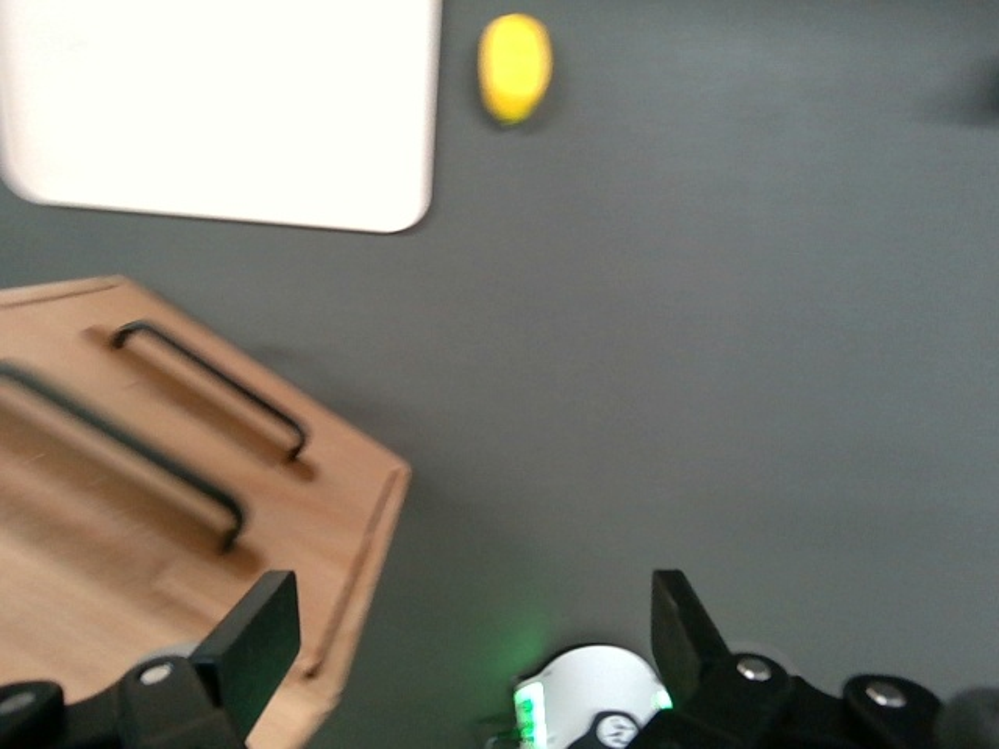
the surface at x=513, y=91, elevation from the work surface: 40 mm
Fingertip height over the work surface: 459 mm
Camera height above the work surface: 595 mm
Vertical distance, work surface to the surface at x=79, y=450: 261 mm
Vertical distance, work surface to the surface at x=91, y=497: 288 mm
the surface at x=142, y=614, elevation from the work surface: 340 mm
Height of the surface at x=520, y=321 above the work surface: 0 mm
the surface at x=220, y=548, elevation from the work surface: 275 mm
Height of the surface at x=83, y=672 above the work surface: 367 mm
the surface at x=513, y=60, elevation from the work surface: 38 mm
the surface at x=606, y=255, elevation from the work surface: 0 mm
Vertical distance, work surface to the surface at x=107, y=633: 352 mm
